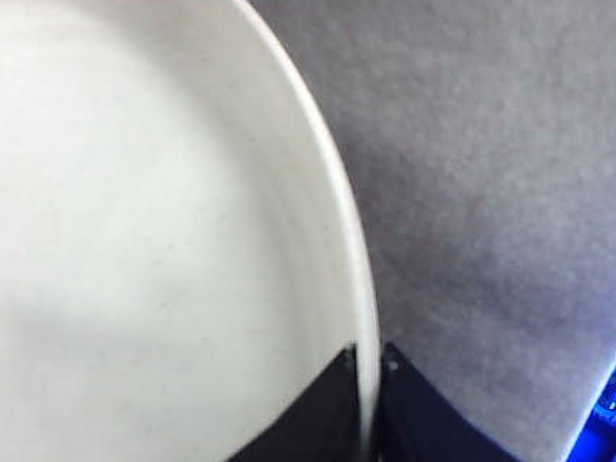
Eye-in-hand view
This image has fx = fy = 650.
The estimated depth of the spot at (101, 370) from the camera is 18.4 cm.
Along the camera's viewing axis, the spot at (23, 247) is 19.0 cm out.
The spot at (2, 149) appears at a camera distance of 19.0 cm.
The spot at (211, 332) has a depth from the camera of 17.5 cm.
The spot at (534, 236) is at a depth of 16.9 cm.
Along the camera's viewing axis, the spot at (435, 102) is 17.3 cm out.
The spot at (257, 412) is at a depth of 17.0 cm.
